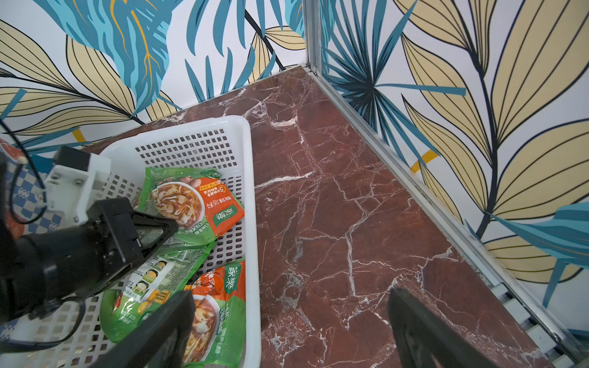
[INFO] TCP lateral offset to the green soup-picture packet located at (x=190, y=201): Left: 17.5 centimeters.
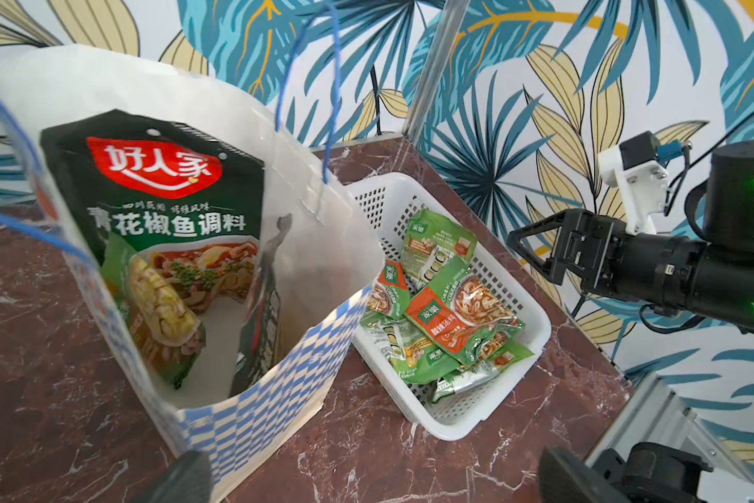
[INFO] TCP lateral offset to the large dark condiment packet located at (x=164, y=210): Left: 21.5 centimeters.
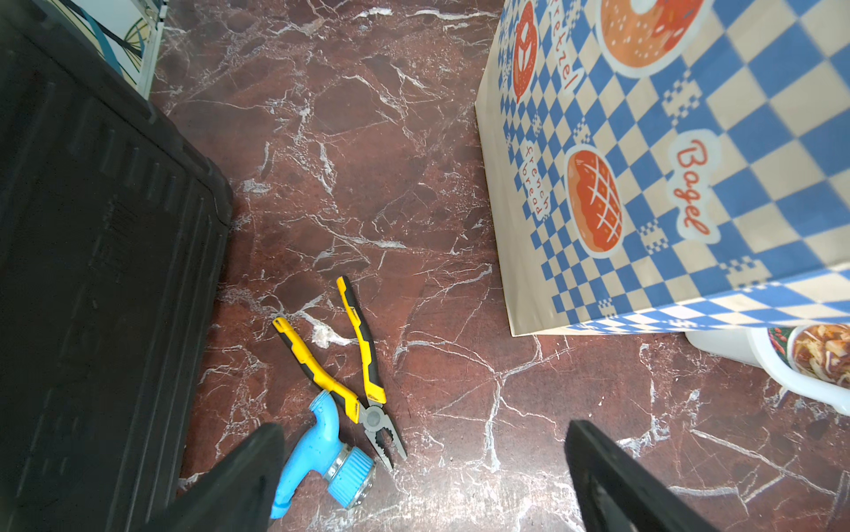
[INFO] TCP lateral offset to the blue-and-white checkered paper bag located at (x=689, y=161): Right: 9.1 centimeters.
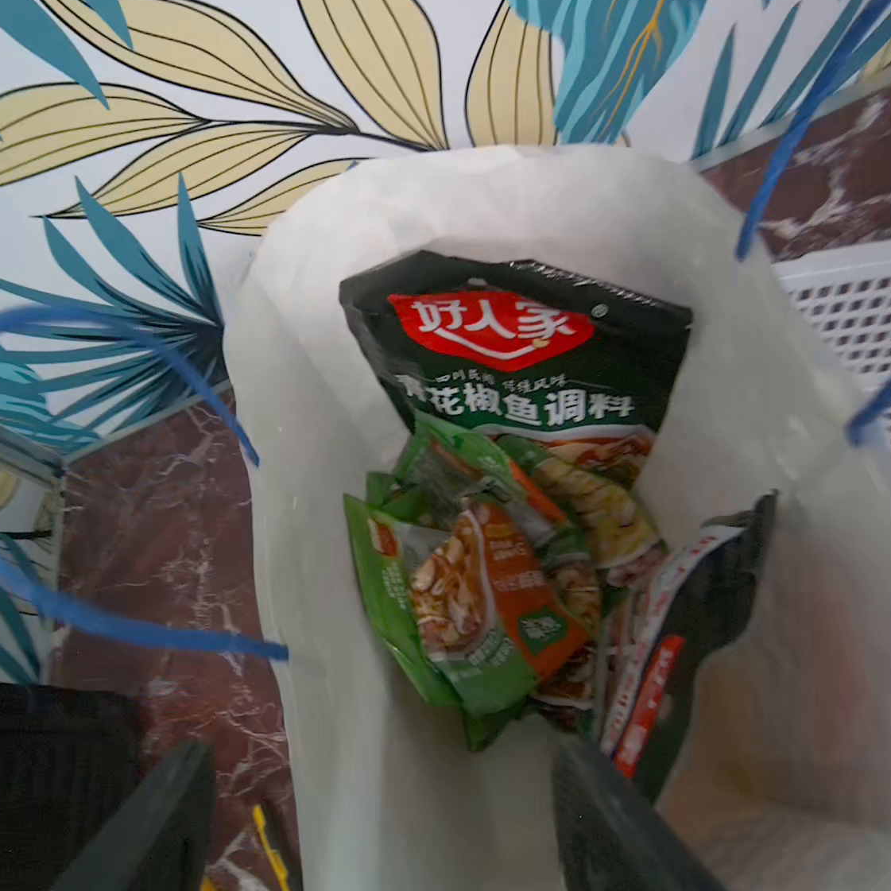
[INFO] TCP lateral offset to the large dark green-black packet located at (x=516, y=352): Right: 7.4 centimeters.
